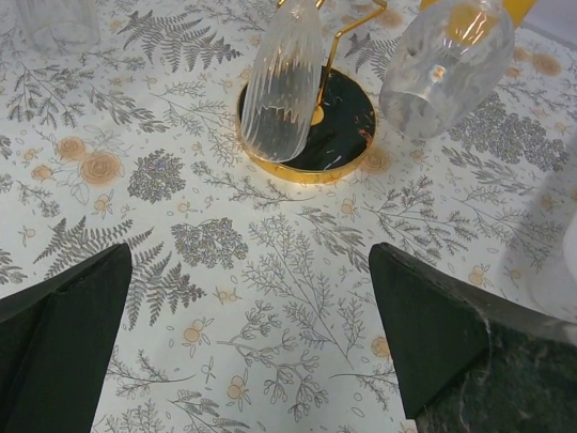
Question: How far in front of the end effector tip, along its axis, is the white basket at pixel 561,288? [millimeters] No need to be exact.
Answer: 78 mm ahead.

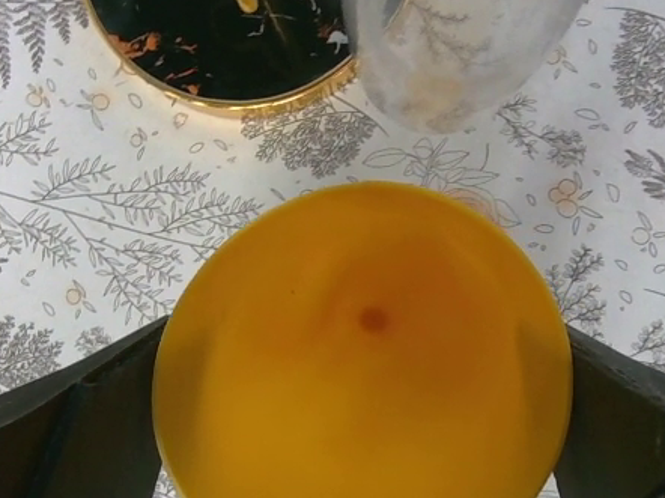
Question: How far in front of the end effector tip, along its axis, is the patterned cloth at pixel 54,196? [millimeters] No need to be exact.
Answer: 125 mm ahead.

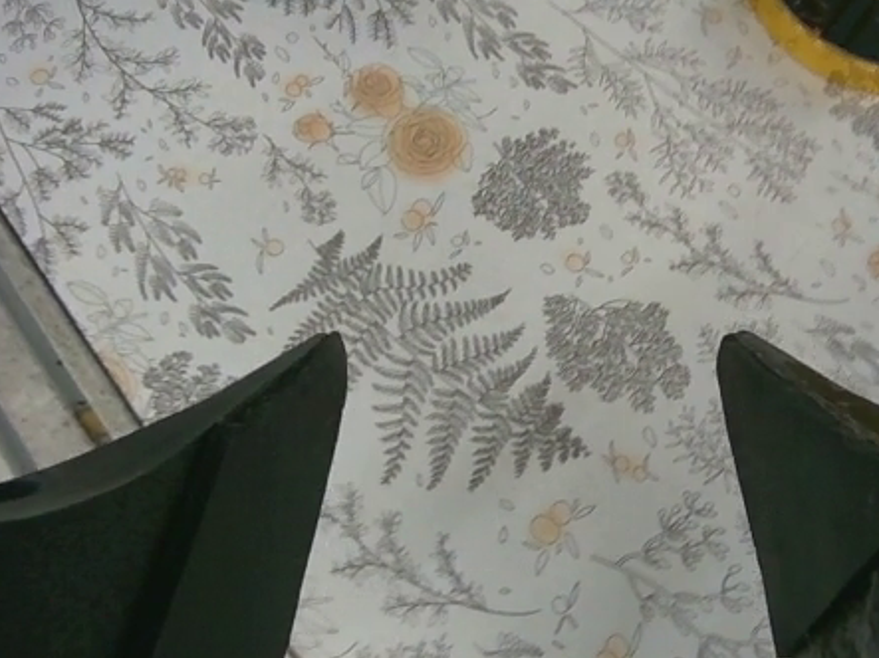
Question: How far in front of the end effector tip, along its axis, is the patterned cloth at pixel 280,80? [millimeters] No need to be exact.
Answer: 243 mm ahead.

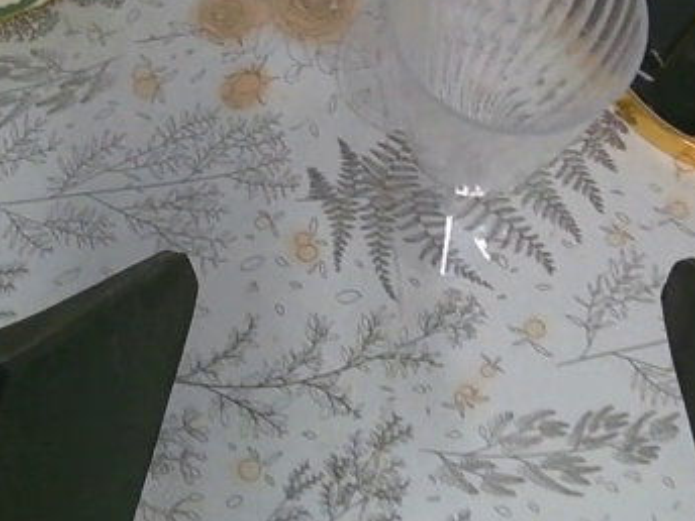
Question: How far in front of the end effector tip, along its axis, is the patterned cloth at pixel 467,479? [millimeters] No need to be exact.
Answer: 32 mm ahead.

